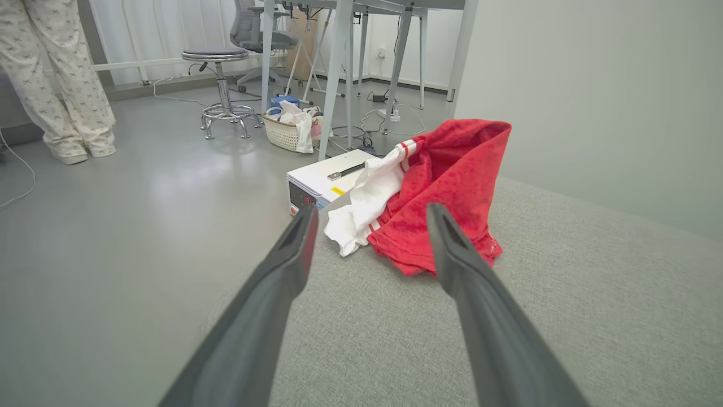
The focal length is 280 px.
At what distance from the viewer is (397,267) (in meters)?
0.284

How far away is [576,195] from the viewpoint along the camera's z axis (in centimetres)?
66.1

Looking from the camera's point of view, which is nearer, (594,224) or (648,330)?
(648,330)

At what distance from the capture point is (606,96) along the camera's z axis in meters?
0.555

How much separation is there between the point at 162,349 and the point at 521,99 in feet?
3.283

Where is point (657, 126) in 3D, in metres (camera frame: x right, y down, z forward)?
(0.595, -0.137, 0.526)

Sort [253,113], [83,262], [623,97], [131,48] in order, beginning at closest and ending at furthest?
1. [623,97]
2. [83,262]
3. [253,113]
4. [131,48]

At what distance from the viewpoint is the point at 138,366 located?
554mm

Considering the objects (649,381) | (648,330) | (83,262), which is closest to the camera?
(649,381)

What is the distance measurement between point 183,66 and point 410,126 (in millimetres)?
2195

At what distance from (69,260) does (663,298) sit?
4.327ft

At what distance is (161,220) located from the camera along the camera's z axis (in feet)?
3.213

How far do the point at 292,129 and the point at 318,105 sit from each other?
1.088 m

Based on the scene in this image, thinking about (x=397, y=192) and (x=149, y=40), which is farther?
(x=149, y=40)

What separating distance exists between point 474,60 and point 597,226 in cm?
48.3

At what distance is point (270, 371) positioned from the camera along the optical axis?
0.065 meters

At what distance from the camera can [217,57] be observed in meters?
1.397

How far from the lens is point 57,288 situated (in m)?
0.708

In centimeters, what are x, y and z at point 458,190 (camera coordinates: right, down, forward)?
(10.1, -0.5, 28.6)

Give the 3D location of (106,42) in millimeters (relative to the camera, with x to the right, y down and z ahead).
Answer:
(-1945, -1161, 2001)

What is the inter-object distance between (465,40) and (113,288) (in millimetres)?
1123

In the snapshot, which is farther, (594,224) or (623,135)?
(623,135)

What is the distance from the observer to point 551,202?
1.421 feet
